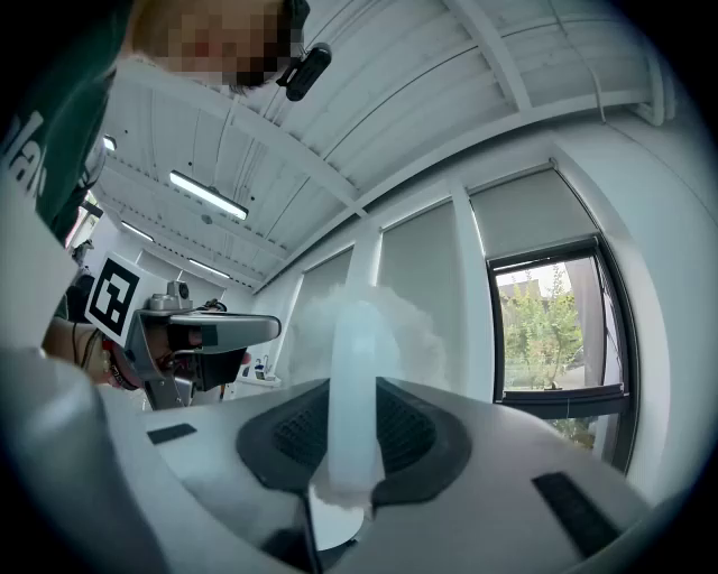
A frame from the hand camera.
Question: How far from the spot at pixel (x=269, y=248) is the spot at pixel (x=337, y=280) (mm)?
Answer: 1605

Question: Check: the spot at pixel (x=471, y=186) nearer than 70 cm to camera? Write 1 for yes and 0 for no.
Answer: 0

